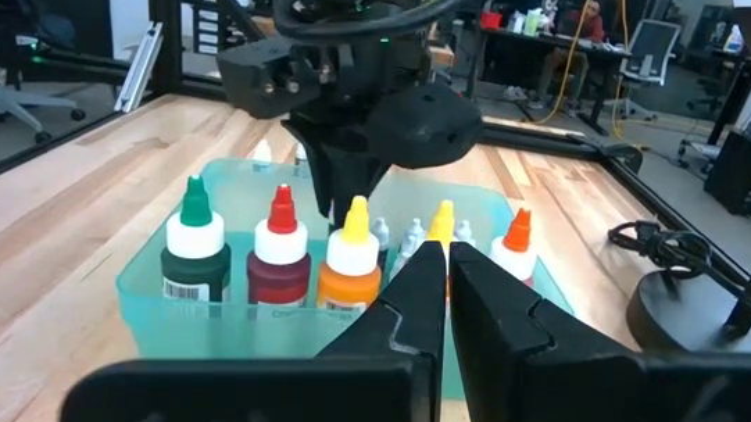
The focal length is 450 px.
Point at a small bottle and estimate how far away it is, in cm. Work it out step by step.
Position in the image: (196, 254)
Edges: (195, 175), (195, 299)
Size in pixels = 299 - 175 = 124 px
Real size ≈ 6.1 cm
Depth = focal length × real size / size in pixels = 450 × 6.1 / 124 = 22.1 cm
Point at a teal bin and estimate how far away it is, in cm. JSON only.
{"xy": [183, 329], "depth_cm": 21.9}
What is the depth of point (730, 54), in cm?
374.2
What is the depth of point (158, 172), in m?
0.48
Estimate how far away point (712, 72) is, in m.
3.86
